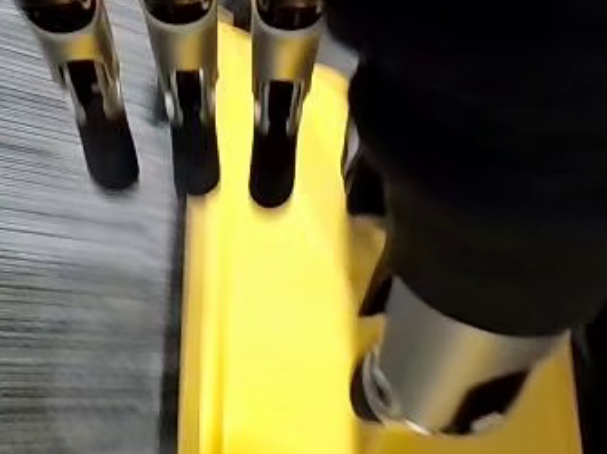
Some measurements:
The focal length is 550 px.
* **pixel (x=497, y=304) distance from lens:** 8.7 cm
* **pixel (x=6, y=386) distance from lens:** 49.2 cm
* **pixel (x=96, y=120) distance from lens:** 13.9 cm
* **pixel (x=307, y=266) distance from lens:** 46.7 cm
* **pixel (x=154, y=364) distance from lens:** 57.1 cm
* **pixel (x=323, y=340) distance from lens:** 45.1 cm
* **pixel (x=515, y=272) observed depth:** 6.7 cm
